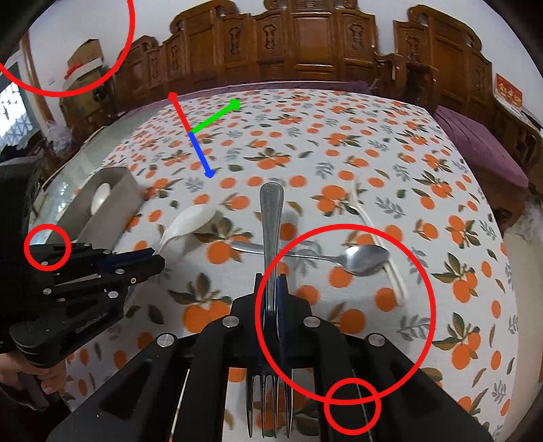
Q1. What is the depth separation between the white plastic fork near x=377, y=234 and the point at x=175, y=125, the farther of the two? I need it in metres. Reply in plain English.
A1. It's 0.249 m deeper.

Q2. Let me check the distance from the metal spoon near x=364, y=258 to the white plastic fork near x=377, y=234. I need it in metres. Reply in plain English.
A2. About 0.041 m apart.

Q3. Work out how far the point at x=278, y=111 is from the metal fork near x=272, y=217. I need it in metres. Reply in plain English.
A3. Approximately 0.336 m.

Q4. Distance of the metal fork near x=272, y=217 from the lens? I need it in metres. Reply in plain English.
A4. The metal fork near x=272, y=217 sits about 0.153 m away.

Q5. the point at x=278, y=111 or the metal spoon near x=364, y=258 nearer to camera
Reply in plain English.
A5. Pretty sure it's the metal spoon near x=364, y=258.

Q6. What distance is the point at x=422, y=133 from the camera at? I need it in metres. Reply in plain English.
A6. Approximately 0.304 m.

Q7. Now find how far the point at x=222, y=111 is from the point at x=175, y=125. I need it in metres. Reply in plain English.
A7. The distance is about 0.121 m.

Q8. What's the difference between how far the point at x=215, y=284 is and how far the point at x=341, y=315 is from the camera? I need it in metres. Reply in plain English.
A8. By about 0.030 m.

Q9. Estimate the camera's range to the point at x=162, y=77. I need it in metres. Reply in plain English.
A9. Looks like 1.105 m.

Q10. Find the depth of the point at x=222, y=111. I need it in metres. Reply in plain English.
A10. 0.440 m.

